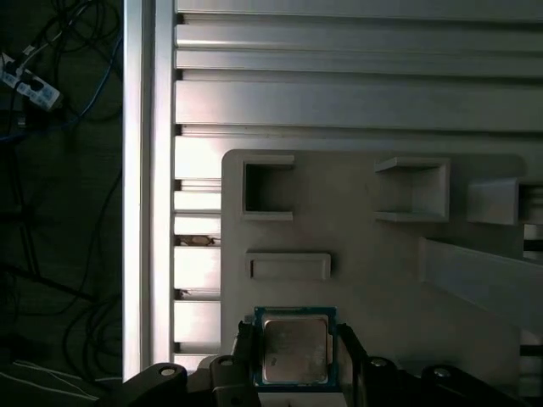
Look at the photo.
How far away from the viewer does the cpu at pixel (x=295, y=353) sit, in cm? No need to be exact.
roughly 15 centimetres
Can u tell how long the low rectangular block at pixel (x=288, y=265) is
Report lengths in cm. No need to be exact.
roughly 6 centimetres
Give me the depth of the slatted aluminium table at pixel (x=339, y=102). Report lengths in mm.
roughly 241 millimetres
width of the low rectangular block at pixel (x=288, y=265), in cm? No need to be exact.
roughly 2 centimetres
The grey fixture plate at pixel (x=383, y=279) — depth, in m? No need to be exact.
roughly 0.24 metres
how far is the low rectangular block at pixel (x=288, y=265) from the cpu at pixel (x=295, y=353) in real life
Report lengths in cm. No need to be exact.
roughly 8 centimetres
